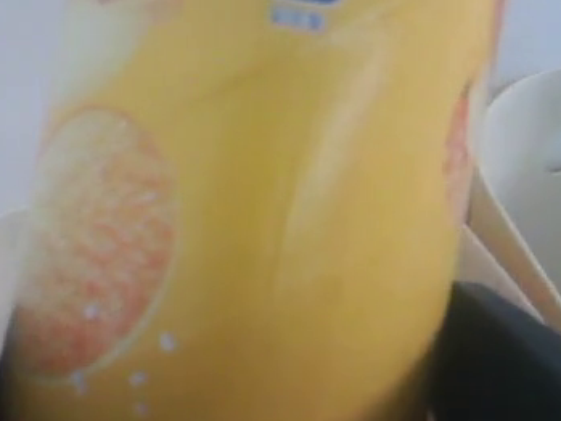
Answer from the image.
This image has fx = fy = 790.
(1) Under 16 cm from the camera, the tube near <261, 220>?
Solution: Yes.
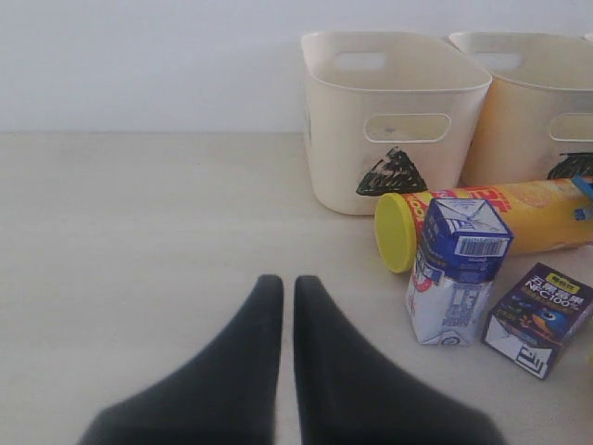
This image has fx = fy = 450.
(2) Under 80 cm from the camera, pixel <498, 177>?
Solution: Yes.
